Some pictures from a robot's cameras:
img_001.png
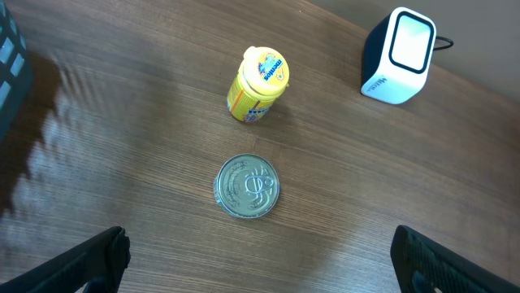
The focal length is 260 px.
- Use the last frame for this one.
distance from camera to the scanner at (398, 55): 39.6 cm
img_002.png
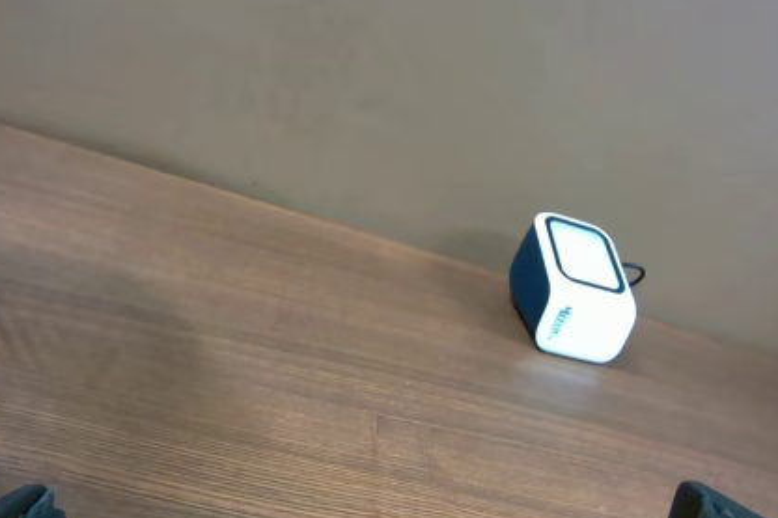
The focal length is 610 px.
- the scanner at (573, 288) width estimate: 11.7 cm
